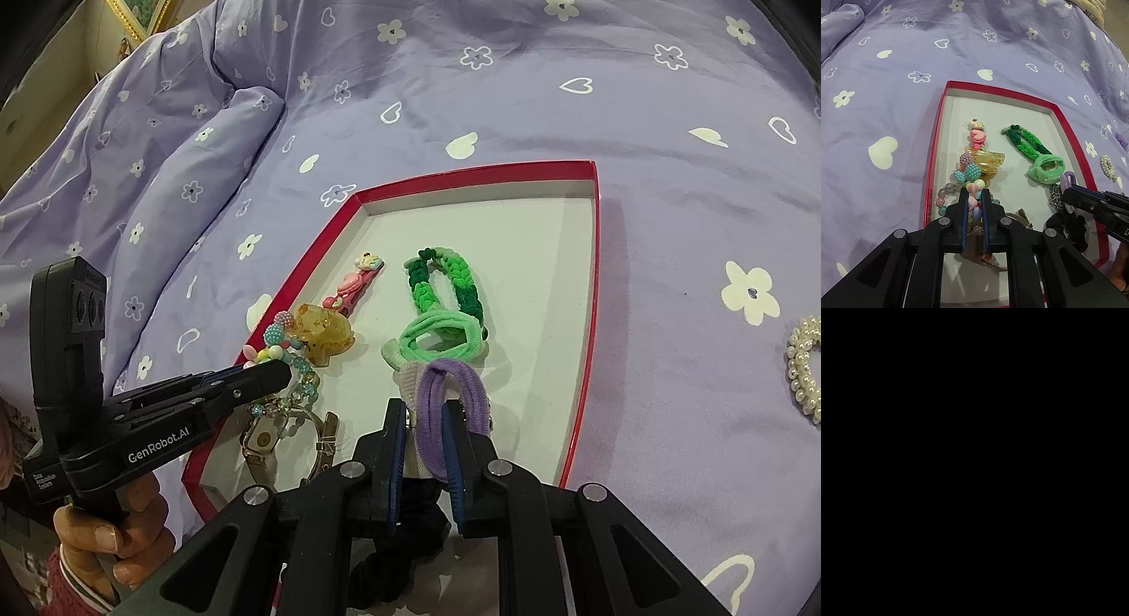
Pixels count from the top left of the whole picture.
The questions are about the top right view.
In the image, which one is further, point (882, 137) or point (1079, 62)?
point (1079, 62)

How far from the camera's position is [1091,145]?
257mm

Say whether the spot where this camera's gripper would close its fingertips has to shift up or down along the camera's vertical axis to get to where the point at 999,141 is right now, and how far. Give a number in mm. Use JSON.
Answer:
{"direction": "up", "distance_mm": 54}

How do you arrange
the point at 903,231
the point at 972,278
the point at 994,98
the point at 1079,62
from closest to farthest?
the point at 903,231 < the point at 972,278 < the point at 994,98 < the point at 1079,62

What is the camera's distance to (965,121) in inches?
7.86

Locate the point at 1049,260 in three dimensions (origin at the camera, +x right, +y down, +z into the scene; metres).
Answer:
(0.034, 0.048, 0.047)

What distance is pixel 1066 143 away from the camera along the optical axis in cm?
21.9

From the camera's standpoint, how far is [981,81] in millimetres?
275

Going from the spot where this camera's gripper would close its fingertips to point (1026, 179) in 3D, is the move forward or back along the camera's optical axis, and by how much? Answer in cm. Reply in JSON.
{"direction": "forward", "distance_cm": 3.9}

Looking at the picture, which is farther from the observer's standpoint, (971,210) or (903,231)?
(971,210)

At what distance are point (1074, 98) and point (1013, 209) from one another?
38.0 cm

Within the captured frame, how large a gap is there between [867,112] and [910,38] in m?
0.26

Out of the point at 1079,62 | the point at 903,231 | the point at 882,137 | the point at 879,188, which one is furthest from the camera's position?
the point at 1079,62

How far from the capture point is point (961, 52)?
28.6 cm

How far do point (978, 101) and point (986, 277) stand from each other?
23.9 cm

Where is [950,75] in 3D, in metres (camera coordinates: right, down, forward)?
(-0.047, -0.149, 0.248)

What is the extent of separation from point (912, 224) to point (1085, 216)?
0.616ft

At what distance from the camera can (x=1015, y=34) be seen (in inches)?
12.45

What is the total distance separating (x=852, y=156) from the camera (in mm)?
125

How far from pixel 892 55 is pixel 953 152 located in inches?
11.05

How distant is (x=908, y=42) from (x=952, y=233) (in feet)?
1.33

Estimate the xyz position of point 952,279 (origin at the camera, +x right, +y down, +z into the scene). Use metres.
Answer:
(-0.019, 0.109, 0.091)

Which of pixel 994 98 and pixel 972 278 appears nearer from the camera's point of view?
pixel 972 278

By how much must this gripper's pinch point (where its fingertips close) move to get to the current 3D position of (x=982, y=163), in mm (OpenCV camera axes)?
(8, -28, 11)

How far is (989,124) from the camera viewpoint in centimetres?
20.8

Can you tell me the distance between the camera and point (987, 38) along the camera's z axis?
12.24 inches

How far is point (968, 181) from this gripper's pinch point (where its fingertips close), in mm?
13
